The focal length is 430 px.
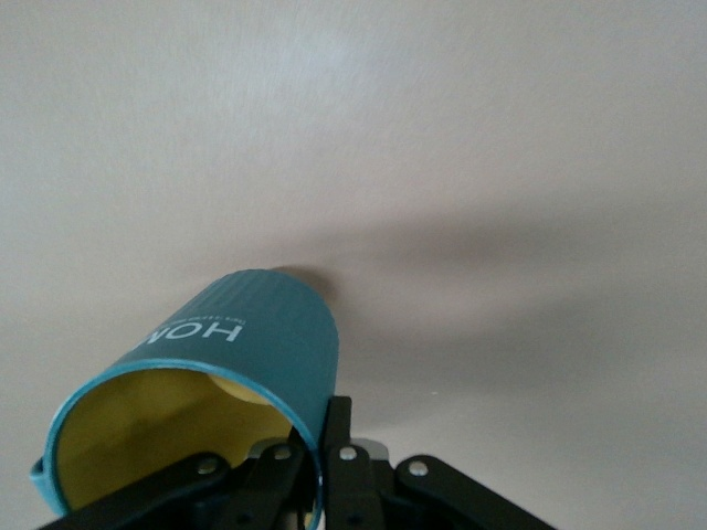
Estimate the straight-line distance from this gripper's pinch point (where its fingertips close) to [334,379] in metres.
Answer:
0.02

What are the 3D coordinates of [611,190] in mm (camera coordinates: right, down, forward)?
(123, -37, 204)

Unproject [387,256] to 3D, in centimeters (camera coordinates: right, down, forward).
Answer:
(1.6, -0.5, 22.2)

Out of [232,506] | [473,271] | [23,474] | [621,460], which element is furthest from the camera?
[23,474]

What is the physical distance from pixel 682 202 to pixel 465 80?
120 mm

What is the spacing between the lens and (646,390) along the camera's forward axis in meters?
0.23

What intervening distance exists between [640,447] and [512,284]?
12.5 centimetres

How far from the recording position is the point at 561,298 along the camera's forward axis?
8.72 inches

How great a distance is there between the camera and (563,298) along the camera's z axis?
0.726ft

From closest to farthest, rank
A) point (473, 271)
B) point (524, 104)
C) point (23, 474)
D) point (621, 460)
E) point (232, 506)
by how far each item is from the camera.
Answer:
point (232, 506) → point (524, 104) → point (473, 271) → point (621, 460) → point (23, 474)

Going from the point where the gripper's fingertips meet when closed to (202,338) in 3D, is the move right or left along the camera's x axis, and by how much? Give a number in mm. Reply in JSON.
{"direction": "left", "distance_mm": 35}

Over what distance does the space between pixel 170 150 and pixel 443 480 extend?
0.20 m

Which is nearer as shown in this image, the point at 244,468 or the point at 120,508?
the point at 120,508

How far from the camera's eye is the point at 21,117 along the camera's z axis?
0.714 ft

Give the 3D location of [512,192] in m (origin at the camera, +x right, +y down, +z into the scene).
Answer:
(0.076, -0.036, 0.209)

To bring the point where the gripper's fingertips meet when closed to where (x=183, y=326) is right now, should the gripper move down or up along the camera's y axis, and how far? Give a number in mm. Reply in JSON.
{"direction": "up", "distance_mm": 41}

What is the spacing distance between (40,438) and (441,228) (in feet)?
0.93

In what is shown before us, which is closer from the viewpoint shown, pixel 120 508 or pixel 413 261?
pixel 120 508

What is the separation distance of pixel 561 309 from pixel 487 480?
11.4 cm

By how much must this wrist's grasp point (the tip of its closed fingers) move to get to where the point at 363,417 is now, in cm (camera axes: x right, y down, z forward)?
(1.5, 2.8, 8.4)

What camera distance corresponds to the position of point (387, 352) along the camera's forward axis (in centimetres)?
23.7

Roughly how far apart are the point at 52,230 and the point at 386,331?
191mm

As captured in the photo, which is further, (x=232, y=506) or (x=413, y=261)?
(x=413, y=261)

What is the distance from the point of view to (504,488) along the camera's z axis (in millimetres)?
254

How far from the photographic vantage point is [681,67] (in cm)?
18.8

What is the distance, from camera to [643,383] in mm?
230

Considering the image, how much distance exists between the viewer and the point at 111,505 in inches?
3.78
